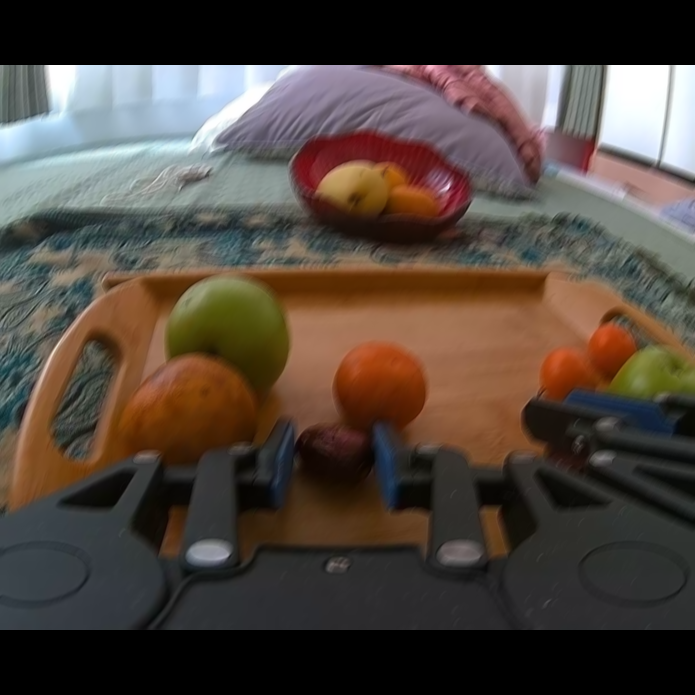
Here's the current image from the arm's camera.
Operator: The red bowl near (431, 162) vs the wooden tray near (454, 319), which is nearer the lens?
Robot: The wooden tray is nearer.
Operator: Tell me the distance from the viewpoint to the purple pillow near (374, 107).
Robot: It's about 31.2 in away.
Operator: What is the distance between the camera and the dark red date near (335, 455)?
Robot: Approximately 5.5 in.
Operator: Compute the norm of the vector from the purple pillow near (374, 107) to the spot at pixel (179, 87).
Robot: Looks like 35.0 in.
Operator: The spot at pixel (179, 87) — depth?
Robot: Close to 48.3 in.
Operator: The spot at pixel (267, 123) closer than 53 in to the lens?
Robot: yes
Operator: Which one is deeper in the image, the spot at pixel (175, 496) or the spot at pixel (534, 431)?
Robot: My answer is the spot at pixel (534, 431).
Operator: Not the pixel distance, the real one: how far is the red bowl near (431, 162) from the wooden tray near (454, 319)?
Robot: They're about 12.7 in apart.
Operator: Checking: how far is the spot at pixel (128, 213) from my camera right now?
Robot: It's roughly 17.4 in from the lens.
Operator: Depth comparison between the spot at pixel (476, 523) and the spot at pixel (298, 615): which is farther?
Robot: The spot at pixel (476, 523), by depth.
